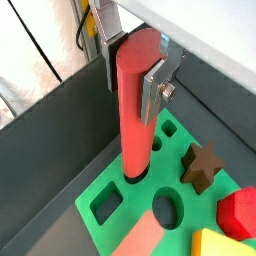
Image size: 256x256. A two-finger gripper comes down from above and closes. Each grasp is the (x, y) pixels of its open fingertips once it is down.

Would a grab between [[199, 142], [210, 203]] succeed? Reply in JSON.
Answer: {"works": true}

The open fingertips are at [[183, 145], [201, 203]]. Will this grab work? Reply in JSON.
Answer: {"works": true}

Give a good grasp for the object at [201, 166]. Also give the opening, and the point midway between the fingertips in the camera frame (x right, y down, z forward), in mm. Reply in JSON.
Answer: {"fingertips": [[180, 148], [215, 190]], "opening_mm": 72, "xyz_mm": [122, 52, 263]}

